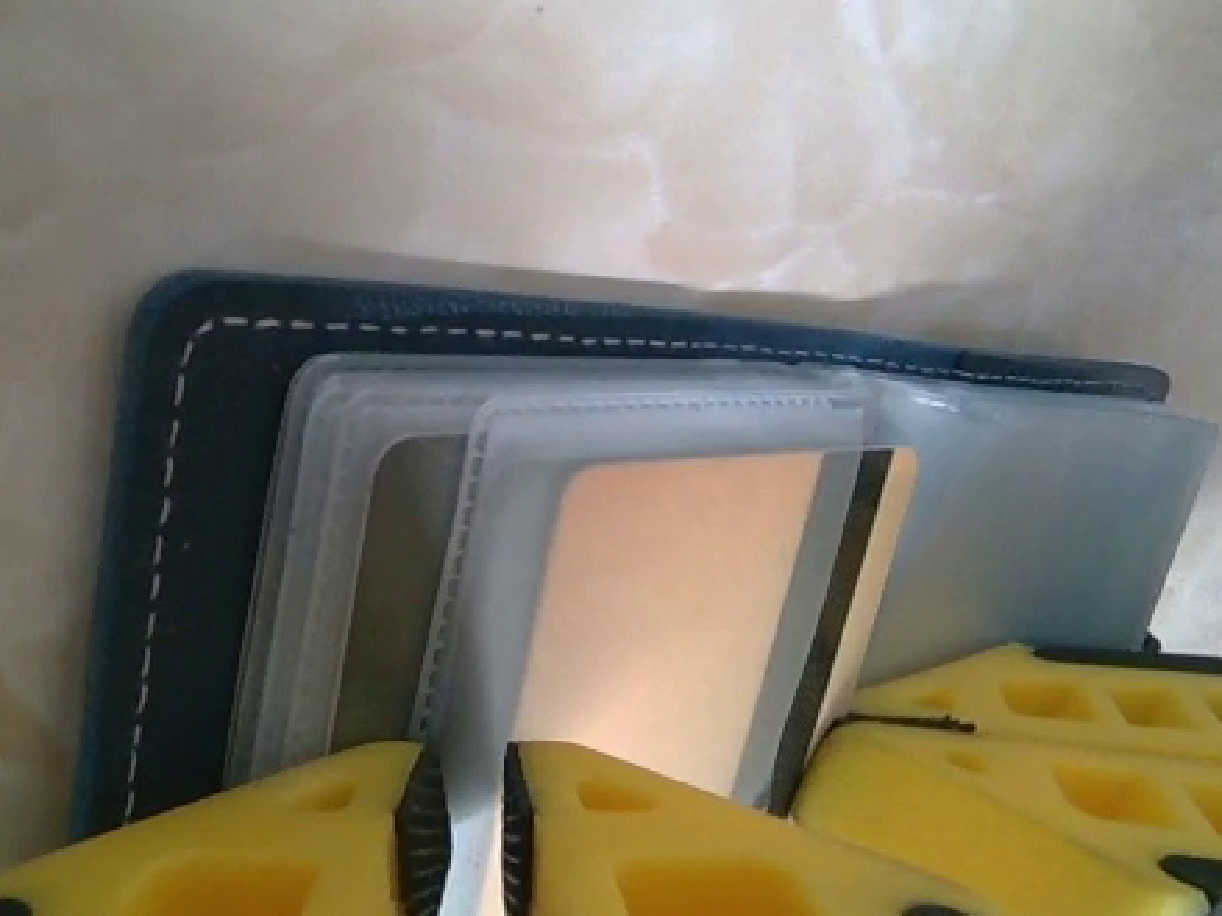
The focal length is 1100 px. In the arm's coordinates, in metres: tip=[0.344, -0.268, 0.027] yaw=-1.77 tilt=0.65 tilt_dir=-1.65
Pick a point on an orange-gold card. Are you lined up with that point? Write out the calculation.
Orange-gold card: at (675, 599)
Where the gripper would land if it went straight down: (446, 774)
Error right in the picture ≈ 0.026 m
Error up in the picture ≈ 0.008 m
Picture right, in the arm's axes = (cos(yaw), sin(yaw)) = (cos(-1.77), sin(-1.77)) = (-0.198, -0.980)
Picture up, in the arm's axes = (-sin(yaw), cos(yaw)) = (0.980, -0.198)
Move = error right · picture right + error up · picture up = 0.026 · (-0.198, -0.980) + 0.008 · (0.980, -0.198) = (0.003, -0.027) m
Target = tip + move = (0.344, -0.268) + (0.003, -0.027) = (0.347, -0.295) m
Length of the move = √(0.003² + (-0.027)²) = 0.027 m
Lined up (within 0.02 m)? 0.027 ≥ 0.02, so no
